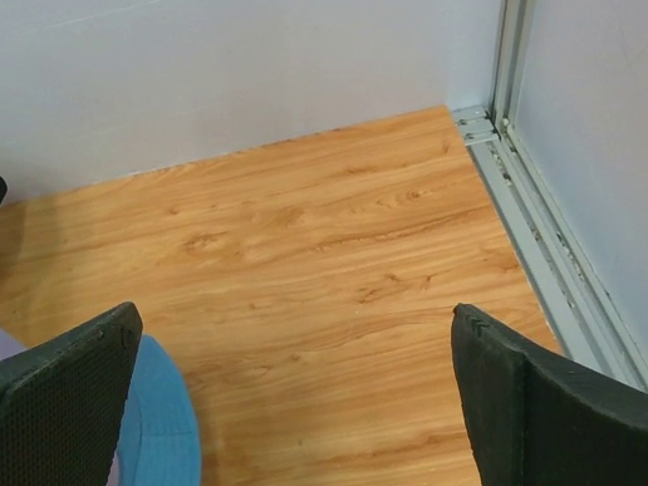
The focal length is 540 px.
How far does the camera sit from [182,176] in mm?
753

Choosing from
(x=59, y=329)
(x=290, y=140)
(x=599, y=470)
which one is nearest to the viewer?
(x=599, y=470)

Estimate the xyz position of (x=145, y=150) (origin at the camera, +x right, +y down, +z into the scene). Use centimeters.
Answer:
(-24.6, -12.8, 73.9)

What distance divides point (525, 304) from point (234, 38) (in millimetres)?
445

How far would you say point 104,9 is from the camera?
1.912 feet

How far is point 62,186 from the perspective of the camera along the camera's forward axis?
76.5cm

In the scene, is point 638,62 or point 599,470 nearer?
point 599,470

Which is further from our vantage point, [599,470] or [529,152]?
[529,152]

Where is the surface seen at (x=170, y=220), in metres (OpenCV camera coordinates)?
(-0.202, -0.030, 0.707)

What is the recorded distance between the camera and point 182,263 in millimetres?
662

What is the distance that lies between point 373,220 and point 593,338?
0.271 m

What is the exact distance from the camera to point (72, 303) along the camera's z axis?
25.59 inches

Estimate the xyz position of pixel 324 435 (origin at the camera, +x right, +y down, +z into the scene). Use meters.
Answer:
(0.001, 0.184, 0.515)

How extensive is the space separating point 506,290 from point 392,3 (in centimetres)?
35.6

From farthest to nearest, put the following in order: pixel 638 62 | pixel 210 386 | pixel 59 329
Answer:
pixel 59 329 → pixel 210 386 → pixel 638 62

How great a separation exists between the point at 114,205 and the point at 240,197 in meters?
0.180

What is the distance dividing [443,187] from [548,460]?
23.84 inches

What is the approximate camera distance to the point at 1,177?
2.405 ft

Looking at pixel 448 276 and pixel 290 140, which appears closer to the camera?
pixel 448 276

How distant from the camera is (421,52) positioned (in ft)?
2.274

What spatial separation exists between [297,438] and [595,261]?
386mm

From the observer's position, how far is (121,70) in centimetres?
64.2

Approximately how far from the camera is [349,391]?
0.537m
